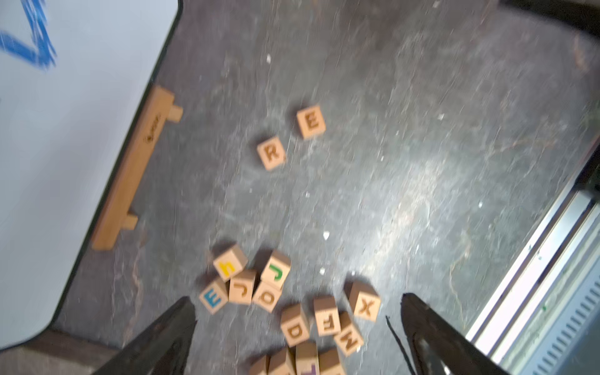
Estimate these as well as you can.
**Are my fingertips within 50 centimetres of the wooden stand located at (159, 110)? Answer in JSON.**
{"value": true}

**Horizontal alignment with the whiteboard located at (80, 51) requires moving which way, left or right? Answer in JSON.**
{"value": "left"}

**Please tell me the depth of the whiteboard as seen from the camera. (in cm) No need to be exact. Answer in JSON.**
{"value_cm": 19}

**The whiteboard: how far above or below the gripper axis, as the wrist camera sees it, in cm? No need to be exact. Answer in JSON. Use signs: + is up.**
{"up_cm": 10}

